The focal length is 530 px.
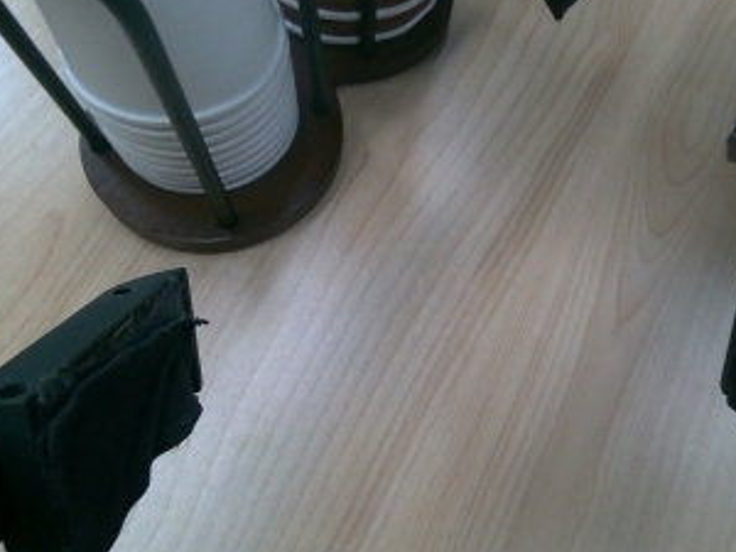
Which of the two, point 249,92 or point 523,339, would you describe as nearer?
point 249,92

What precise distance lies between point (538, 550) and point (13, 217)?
23.9 cm

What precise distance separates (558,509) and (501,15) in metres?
0.23

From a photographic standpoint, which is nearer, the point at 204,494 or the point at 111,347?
the point at 111,347

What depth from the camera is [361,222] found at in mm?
224

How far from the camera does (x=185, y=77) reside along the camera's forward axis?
16.2cm

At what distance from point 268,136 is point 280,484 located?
12.7cm

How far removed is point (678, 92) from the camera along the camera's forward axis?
10.02 inches

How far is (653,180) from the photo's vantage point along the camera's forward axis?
235mm

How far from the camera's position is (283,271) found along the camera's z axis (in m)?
0.22

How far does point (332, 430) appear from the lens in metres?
0.19

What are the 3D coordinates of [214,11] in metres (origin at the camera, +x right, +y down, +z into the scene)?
(-0.043, -0.075, 0.153)

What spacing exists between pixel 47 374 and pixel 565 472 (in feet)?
0.57

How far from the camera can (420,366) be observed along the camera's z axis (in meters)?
0.20

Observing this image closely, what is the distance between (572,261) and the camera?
0.718 feet

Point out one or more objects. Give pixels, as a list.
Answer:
- white cups (192,84)

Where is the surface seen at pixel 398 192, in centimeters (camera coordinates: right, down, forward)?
(1.4, -3.6, 23.0)

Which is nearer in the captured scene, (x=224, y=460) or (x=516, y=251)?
(x=224, y=460)
